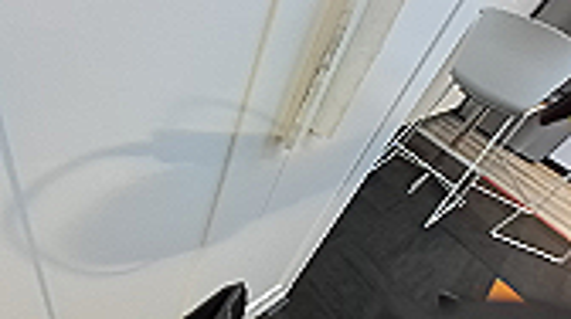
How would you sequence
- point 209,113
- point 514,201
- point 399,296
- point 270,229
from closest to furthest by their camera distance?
point 209,113
point 270,229
point 399,296
point 514,201

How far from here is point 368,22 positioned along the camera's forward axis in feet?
1.069

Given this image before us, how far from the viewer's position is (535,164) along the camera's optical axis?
2.999m

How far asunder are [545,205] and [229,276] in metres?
2.818

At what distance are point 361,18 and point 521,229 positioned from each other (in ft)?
7.896

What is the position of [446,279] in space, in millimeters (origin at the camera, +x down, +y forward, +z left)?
(555, 1500, -818)

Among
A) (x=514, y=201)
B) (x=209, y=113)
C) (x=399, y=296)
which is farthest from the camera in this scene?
(x=514, y=201)

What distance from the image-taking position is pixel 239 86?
11.20 inches

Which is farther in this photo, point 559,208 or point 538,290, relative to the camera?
point 559,208

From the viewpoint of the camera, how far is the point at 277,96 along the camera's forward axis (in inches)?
13.08

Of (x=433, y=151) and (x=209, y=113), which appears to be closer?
(x=209, y=113)

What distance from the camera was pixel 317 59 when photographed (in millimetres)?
313

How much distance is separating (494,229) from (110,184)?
7.604 feet

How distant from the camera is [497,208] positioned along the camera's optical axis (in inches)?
85.92

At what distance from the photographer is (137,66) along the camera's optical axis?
0.206 metres

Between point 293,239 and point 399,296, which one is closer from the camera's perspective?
point 293,239

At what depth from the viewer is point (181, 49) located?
220mm

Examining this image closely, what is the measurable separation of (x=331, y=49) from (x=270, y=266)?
63.2cm

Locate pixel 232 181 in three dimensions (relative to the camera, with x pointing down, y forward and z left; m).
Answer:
(0.017, 0.391, 0.062)

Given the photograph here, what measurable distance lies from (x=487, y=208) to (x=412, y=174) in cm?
57.7

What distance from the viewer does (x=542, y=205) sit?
238.1cm

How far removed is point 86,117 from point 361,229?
59.54 inches

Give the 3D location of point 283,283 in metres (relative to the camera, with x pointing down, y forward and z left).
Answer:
(0.399, 1.050, -0.008)
